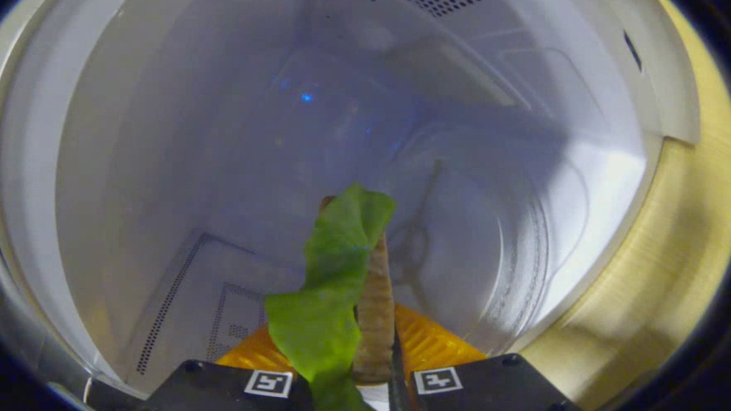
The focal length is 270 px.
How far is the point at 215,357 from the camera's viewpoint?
15.2 cm

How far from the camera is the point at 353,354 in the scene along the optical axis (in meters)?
0.08

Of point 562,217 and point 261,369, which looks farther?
point 562,217

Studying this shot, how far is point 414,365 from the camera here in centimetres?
7.7

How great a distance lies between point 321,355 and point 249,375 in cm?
2.5

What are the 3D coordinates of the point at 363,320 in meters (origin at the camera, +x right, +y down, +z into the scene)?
(0.000, 0.053, 0.099)

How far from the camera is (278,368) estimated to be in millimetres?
73

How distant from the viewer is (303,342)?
0.07 metres

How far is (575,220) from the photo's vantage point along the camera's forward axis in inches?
4.34

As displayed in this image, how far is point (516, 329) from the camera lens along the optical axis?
113 mm

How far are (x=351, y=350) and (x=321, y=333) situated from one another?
1.4 centimetres

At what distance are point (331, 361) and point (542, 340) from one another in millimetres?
145

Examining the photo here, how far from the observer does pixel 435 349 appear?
8.5 cm

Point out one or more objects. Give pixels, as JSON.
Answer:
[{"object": "food", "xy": [346, 297]}, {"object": "glass turntable", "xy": [494, 231]}]

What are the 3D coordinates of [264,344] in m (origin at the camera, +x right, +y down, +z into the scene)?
(-0.039, 0.064, 0.088)

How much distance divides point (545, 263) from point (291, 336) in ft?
0.42
